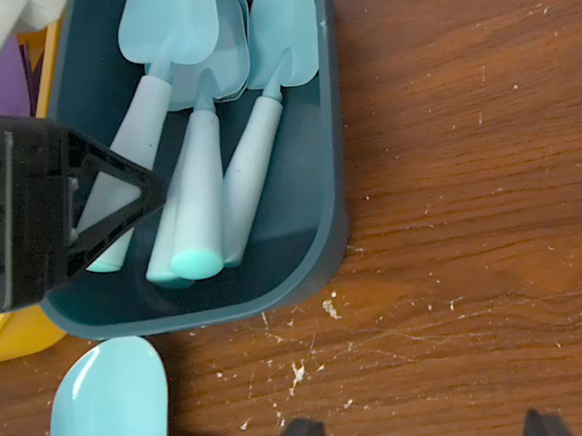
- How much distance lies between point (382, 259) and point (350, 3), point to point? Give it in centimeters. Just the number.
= 18.2
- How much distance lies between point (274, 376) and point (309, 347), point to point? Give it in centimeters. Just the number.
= 2.5
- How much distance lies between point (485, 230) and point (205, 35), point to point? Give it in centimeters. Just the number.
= 20.8
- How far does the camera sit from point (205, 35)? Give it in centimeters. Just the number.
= 31.4
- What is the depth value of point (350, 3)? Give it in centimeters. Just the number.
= 34.4
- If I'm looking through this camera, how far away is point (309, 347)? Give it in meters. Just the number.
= 0.292
